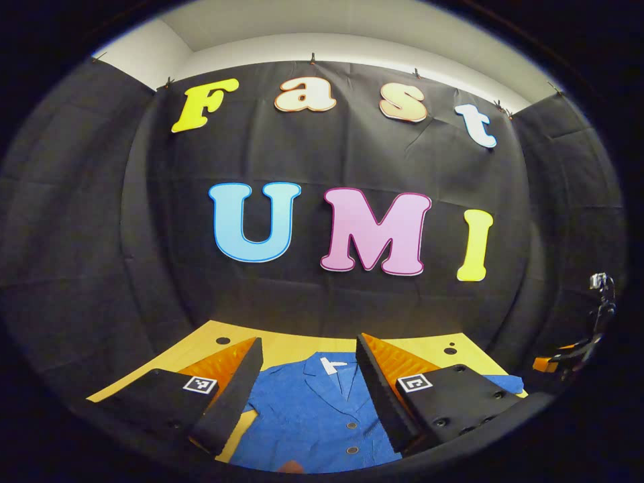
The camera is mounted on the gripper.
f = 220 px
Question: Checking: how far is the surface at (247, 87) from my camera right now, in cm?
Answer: 66.7 centimetres.

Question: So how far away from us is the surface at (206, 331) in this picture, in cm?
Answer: 69.6 centimetres.

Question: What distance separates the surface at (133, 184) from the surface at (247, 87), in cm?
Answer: 70.5 centimetres.

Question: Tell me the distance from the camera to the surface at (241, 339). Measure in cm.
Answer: 69.1 centimetres.

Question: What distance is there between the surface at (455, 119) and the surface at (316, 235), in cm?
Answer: 81.7 centimetres.

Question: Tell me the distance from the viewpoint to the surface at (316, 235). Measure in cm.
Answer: 72.6 centimetres.

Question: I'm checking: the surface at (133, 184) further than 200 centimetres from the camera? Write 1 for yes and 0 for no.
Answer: 0

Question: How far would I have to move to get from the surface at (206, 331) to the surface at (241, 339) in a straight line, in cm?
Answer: 15.7 centimetres.

